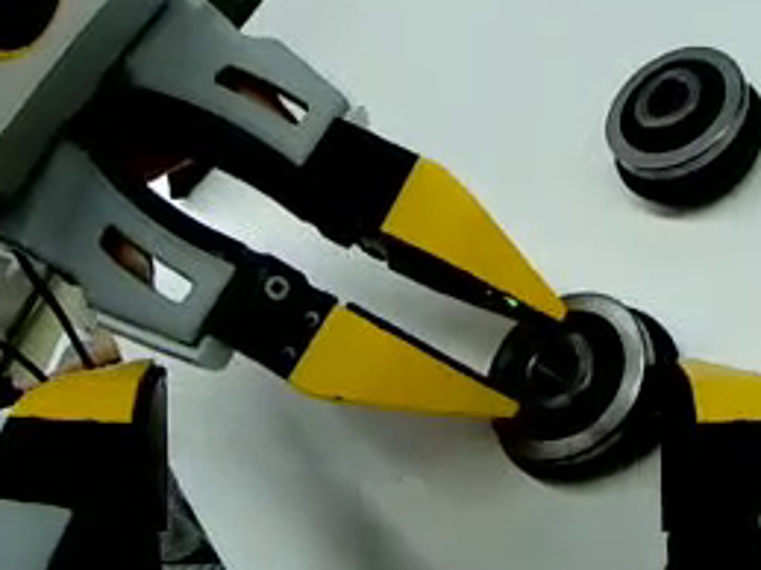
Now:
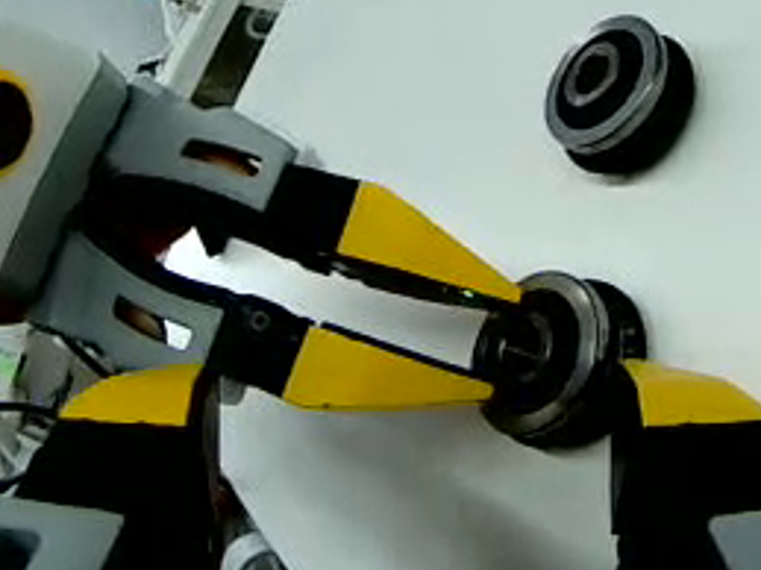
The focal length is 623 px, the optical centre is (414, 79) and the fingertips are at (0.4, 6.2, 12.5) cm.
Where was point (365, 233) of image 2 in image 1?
[414, 214]
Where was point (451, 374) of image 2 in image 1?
[475, 383]
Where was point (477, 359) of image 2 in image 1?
[496, 372]
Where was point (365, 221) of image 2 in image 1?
[417, 201]
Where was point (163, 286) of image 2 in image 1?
[165, 224]
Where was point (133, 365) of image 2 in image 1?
[111, 311]
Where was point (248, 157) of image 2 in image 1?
[290, 100]
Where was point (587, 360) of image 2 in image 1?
[629, 394]
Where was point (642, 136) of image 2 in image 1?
[709, 172]
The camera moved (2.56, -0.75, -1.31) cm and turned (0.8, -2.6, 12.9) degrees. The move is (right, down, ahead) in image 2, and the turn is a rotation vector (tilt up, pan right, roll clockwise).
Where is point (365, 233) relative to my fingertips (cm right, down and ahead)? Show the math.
Match in image 1: (414, 214)
Lens distortion: small
With the camera's turn undone = (414, 214) rotated by (-0.8, 2.6, -12.9) degrees = (473, 217)
Disparity in x = 473 − 365 = 108 px
Pixels from centre = 473 − 414 = 59 px
Depth = (focal length × move right − pixels from centre × move ahead) ÷ disparity = (623 × 2.56 − 59 × (-1.31)) ÷ 108 = (1594.88 − (-77.29)) ÷ 108 = 1672.17 ÷ 108 = 15.5 cm
Right of the camera = (x − centre x) × depth ÷ focal length = (365 − 414) × 15.5 ÷ 623 = -1.2 cm
Down from the camera = (y − centre y) × depth ÷ focal length = (233 − 79) × 15.5 ÷ 623 = 3.8 cm
From the fingertips = (right, down, depth) − fingertips = (-1.2, 3.8, 15.5) − (0.4, 6.2, 12.5) = (-1.6, -2.4, 3.0) cm
Would closing now pinch that exact spot? no
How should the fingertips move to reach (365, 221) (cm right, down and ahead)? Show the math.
Match in image 1: (417, 201)
Lens distortion: small
With the camera's turn undone = (417, 201) rotated by (-0.8, 2.6, -12.9) degrees = (473, 203)
Disparity in x = 473 − 365 = 108 px
Pixels from centre = 473 − 414 = 59 px
Depth = (focal length × move right − pixels from centre × move ahead) ÷ disparity = (623 × 2.56 − 59 × (-1.31)) ÷ 108 = (1594.88 − (-77.29)) ÷ 108 = 1672.17 ÷ 108 = 15.5 cm
Right of the camera = (x − centre x) × depth ÷ focal length = (365 − 414) × 15.5 ÷ 623 = -1.2 cm
Down from the camera = (y − centre y) × depth ÷ focal length = (221 − 79) × 15.5 ÷ 623 = 3.5 cm
From the fingertips = (right, down, depth) − fingertips = (-1.2, 3.5, 15.5) − (0.4, 6.2, 12.5) = (-1.6, -2.7, 3.0) cm
Would closing now pinch that exact spot? no
